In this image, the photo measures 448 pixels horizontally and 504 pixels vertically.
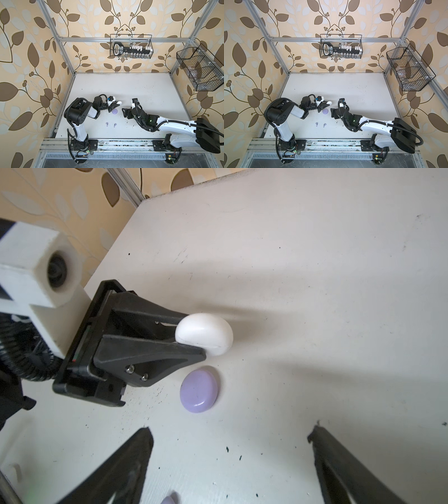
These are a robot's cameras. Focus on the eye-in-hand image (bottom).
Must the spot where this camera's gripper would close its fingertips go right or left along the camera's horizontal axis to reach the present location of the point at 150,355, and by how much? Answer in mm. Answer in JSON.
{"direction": "left", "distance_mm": 60}

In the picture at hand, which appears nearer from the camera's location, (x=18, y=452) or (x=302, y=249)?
(x=302, y=249)

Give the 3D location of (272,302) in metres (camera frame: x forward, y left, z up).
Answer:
(0.261, -0.068, 0.045)

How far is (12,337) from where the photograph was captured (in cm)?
13.2

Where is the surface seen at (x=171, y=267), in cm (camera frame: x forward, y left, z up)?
(39.6, 10.9, 13.5)

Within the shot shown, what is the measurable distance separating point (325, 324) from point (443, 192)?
228mm

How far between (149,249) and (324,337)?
1.460ft

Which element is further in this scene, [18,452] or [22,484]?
[18,452]

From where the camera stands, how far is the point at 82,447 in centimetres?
29.2

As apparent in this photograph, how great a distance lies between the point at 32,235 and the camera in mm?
98

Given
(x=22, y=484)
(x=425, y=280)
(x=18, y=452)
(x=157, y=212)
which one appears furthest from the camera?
(x=157, y=212)

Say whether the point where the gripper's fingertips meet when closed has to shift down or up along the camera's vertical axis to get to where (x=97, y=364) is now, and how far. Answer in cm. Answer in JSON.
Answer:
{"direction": "up", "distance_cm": 2.9}

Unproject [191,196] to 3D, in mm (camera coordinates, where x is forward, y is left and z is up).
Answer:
(508, 88, 356)

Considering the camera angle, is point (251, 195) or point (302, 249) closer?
point (302, 249)

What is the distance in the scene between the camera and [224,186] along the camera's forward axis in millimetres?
457

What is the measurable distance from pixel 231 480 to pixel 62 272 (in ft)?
0.708

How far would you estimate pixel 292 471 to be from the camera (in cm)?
17.6

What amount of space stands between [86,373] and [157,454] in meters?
0.147

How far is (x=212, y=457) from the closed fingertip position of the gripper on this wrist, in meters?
0.139

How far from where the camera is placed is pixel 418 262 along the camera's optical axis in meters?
0.204

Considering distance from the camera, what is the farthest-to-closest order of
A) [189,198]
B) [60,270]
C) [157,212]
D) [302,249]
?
[157,212] → [189,198] → [302,249] → [60,270]

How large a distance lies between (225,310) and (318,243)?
166mm

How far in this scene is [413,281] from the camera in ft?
0.652

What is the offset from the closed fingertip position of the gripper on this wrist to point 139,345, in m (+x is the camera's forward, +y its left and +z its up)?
(0.055, 0.069, 0.041)

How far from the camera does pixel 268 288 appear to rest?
273 mm

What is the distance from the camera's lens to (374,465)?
6.11 inches

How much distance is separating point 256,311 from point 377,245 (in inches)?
6.78
